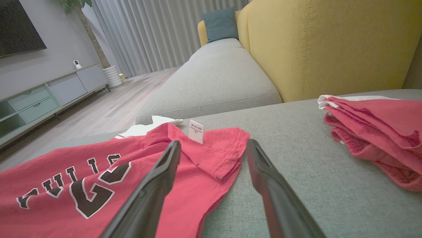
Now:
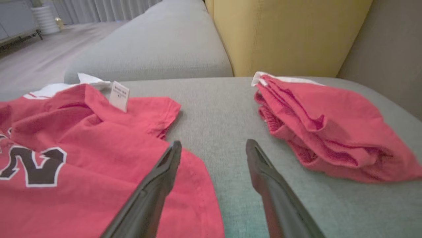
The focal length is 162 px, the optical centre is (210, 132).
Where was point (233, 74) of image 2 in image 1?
[282, 100]
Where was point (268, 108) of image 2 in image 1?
[344, 130]
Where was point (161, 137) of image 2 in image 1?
[237, 166]
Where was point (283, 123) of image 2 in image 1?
[367, 143]
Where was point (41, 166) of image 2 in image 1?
hidden
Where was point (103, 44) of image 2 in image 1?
[163, 90]
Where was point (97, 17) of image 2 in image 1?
[150, 69]
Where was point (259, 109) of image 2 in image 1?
[333, 131]
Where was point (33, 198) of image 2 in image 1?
hidden
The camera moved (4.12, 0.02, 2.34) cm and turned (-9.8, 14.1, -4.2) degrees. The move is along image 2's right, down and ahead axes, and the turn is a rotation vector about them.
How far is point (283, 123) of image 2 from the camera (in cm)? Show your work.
Same point in image 1: (367, 143)
Lens distortion: too large to triangulate
Depth ≈ 19.6 cm
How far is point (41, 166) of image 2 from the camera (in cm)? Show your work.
Same point in image 1: hidden, so can't triangulate
Depth ≈ 14.5 cm
